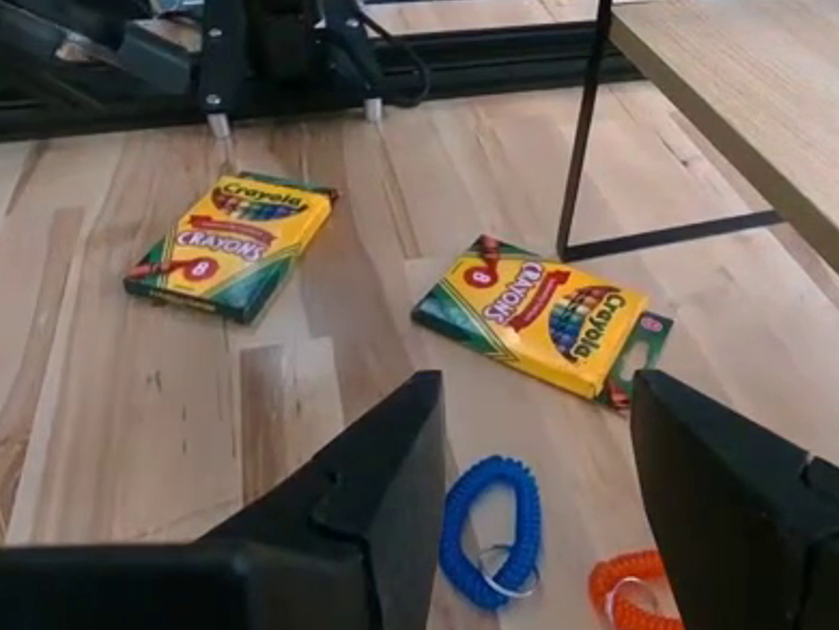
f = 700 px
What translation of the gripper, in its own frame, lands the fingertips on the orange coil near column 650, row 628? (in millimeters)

44 millimeters right / 144 millimeters down / 88 millimeters forward

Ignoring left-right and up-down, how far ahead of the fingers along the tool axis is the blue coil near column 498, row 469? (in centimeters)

14.5 centimeters

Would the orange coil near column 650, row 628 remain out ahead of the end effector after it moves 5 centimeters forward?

Yes

